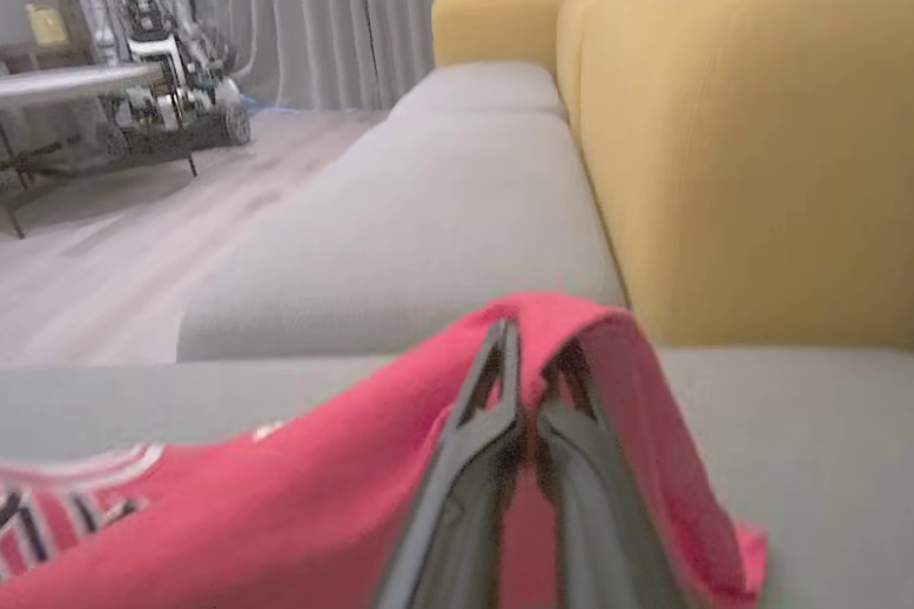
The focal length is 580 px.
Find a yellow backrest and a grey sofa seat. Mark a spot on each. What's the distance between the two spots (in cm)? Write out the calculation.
Yellow backrest: pixel (779, 99), depth ≈ 52.3 cm
Grey sofa seat: pixel (444, 219), depth ≈ 84.7 cm
Offset in the image plane ≈ 35.3 cm
Depth offset = 84.7 − 52.3 = 32.4 cm
Total distance = √(offset in the image plane² + depth offset²) = √(35.3² + 32.4²) = 47.9 cm
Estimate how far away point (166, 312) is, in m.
1.407
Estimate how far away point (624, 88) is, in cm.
83.4
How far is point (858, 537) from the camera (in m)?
0.332
